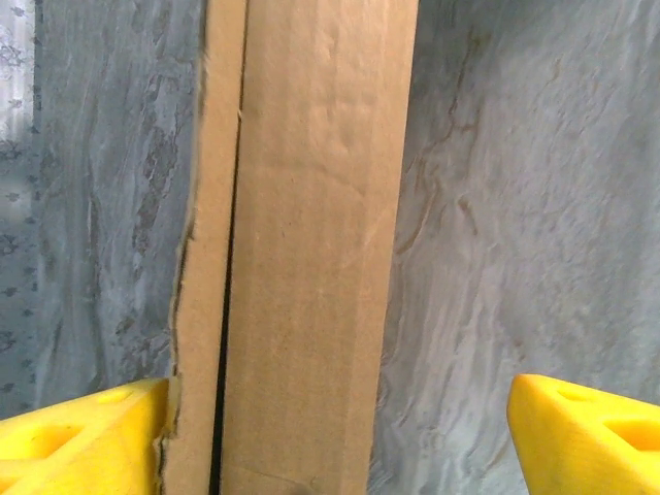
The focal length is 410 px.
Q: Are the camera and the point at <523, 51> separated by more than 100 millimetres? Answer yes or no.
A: yes
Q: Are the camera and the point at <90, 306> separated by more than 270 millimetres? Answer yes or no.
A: yes
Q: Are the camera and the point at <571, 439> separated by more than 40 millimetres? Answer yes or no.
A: yes
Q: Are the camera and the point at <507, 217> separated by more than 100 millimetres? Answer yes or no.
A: yes
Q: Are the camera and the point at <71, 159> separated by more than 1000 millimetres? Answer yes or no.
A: no
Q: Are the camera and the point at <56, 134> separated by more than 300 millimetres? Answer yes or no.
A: yes
